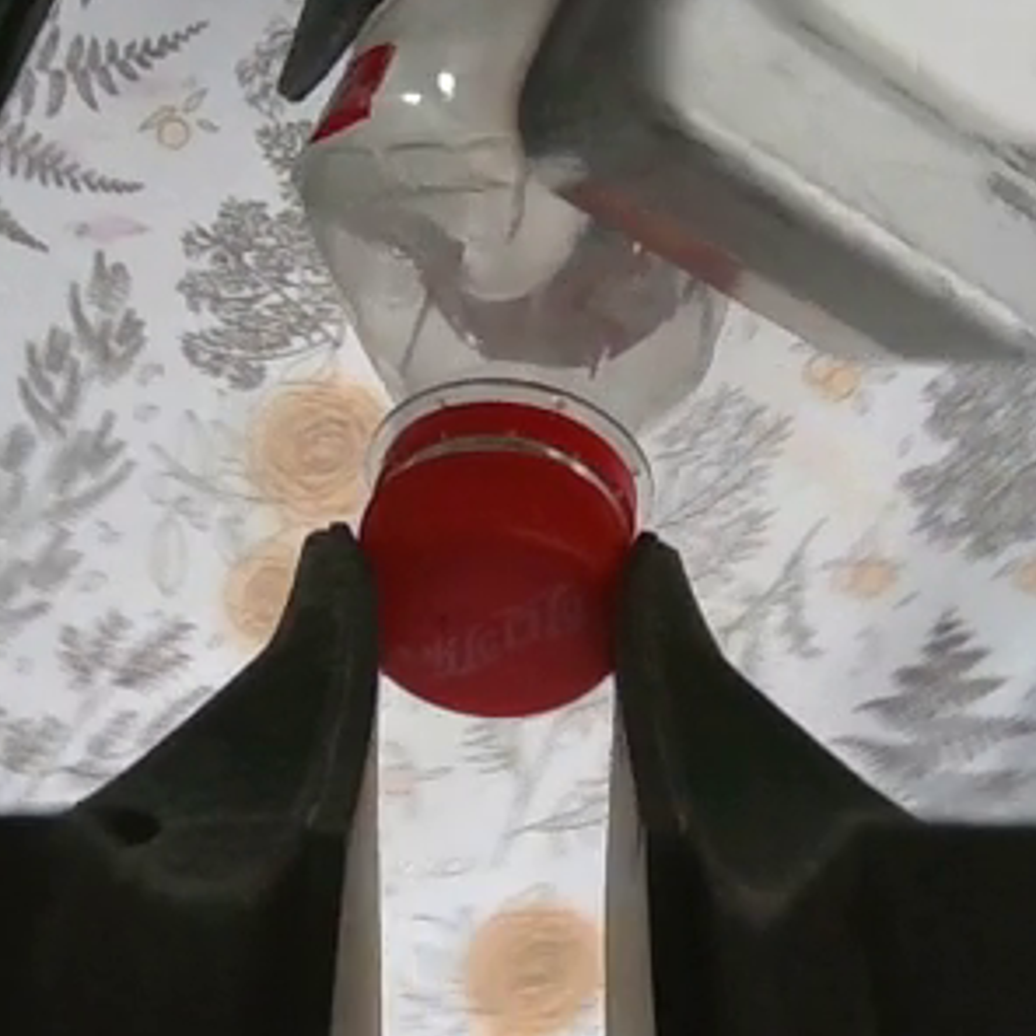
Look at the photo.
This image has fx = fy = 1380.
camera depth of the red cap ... 5.1 inches
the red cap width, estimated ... 1.0 inches
